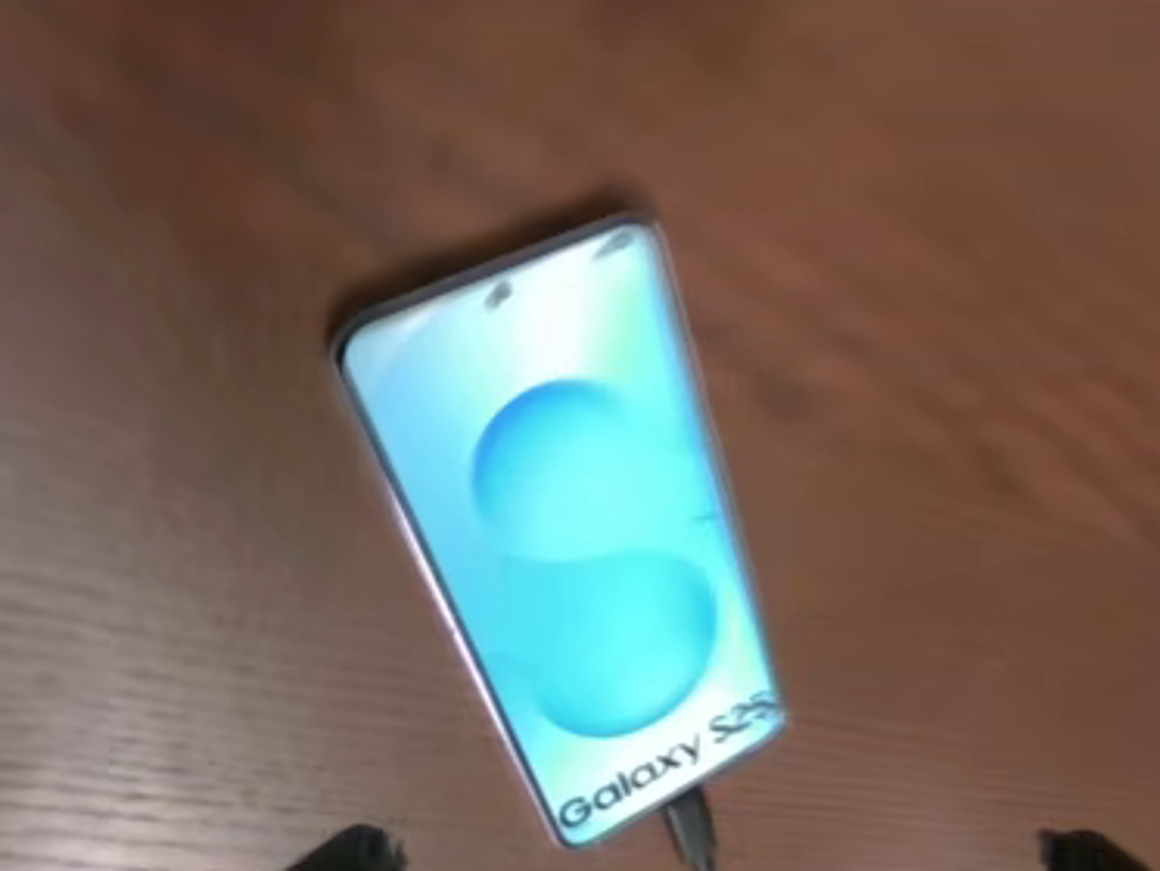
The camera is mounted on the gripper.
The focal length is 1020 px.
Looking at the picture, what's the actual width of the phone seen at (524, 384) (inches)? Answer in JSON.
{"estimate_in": 2.8}
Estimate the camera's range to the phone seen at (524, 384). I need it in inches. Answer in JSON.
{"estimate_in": 8.3}
